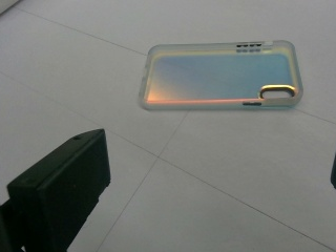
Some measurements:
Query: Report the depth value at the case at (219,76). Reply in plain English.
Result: The case at (219,76) appears at a camera distance of 22.7 cm.
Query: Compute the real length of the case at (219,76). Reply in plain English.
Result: At full length, the case at (219,76) measures close to 15.6 cm.
